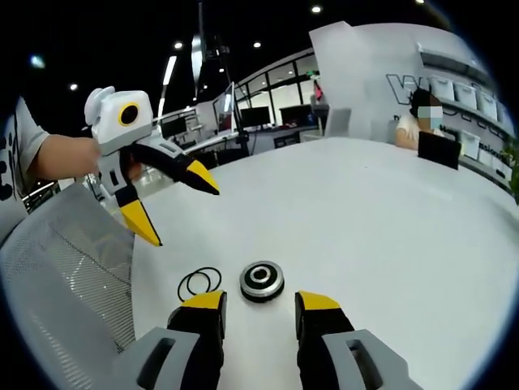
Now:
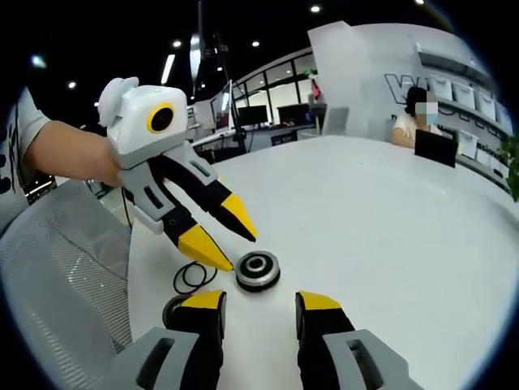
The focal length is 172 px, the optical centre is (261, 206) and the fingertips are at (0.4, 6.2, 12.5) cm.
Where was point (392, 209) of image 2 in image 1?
[395, 214]
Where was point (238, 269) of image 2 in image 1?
[242, 279]
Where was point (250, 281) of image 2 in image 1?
[254, 292]
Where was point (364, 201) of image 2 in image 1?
[368, 207]
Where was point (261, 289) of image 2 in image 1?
[265, 300]
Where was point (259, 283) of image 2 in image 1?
[264, 294]
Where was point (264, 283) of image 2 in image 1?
[269, 294]
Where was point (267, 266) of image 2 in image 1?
[271, 278]
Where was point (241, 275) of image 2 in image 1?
[245, 286]
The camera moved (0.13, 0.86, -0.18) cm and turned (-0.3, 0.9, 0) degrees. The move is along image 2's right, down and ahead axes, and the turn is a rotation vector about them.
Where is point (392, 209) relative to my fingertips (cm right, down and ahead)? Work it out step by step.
Same point in image 1: (395, 214)
Lens distortion: too large to triangulate
Estimated depth ≈ 22.4 cm
Right of the camera ≈ 21.7 cm
Down from the camera ≈ 0.4 cm
From the fingertips = (right, down, depth) − fingertips = (21.7, 0.4, 22.4) − (0.4, 6.2, 12.5) = (21.3, -5.8, 9.9) cm
Between the fingers? no
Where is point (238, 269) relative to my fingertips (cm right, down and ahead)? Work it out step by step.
Same point in image 1: (242, 279)
Lens distortion: small
Corrected for the turn = (242, 279) rotated by (0.3, -0.9, 0) degrees = (239, 278)
Parallax in y = 278 − 269 = 9 px, too small to triangulate
Estimated depth ≈ 15.4 cm
Right of the camera ≈ -2.2 cm
Down from the camera ≈ 5.9 cm
From the fingertips = (right, down, depth) − fingertips = (-2.2, 5.9, 15.4) − (0.4, 6.2, 12.5) = (-2.6, -0.3, 2.9) cm
Between the fingers? no
